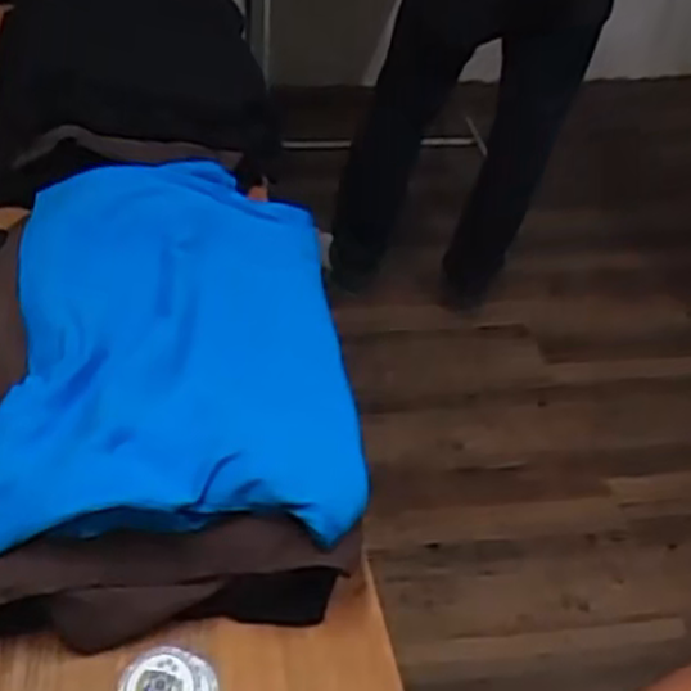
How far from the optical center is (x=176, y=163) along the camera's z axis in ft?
3.71

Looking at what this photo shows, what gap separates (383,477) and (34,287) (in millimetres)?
1103

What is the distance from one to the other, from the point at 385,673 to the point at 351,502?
138mm

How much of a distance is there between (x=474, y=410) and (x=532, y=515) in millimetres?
273

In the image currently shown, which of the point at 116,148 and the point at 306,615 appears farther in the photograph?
the point at 116,148

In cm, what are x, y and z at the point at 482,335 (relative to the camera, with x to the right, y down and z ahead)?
(31.3, -2.5, 236.0)

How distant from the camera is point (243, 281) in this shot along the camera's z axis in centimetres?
107.1

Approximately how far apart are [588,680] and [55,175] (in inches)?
47.32

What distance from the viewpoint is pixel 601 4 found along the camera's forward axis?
8.936 ft

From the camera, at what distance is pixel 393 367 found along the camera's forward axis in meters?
2.19

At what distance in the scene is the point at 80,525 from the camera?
74.4 centimetres

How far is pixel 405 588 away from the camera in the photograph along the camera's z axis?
180.2cm

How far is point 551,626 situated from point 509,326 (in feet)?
2.62

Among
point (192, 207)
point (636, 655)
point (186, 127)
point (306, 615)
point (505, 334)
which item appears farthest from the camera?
point (505, 334)

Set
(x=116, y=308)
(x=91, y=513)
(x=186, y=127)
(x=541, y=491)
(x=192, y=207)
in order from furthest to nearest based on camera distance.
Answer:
(x=541, y=491) > (x=186, y=127) > (x=192, y=207) > (x=116, y=308) > (x=91, y=513)

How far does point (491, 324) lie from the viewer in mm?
2403

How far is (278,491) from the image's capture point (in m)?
0.78

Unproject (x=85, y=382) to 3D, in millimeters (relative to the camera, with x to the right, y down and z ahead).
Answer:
(-228, 32, 868)

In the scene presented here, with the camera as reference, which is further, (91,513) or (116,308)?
(116,308)

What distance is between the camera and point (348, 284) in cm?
232.8

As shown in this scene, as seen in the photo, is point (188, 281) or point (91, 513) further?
point (188, 281)

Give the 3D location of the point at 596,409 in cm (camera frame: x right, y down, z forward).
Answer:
(54.0, 13.4, 225.3)

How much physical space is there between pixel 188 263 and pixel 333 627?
0.41 meters
